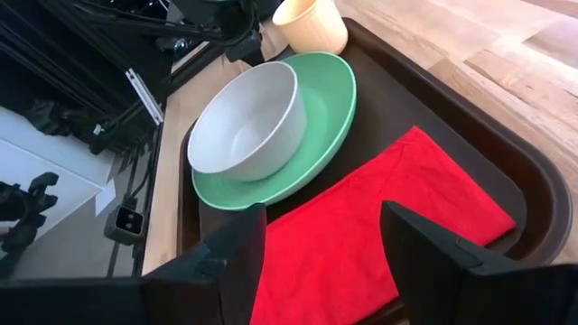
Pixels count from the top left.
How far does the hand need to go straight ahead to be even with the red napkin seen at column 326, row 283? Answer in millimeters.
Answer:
101 millimeters
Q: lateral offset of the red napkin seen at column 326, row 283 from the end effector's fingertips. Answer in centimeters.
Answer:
right: 1.7 centimeters
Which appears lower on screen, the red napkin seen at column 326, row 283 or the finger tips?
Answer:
the red napkin seen at column 326, row 283
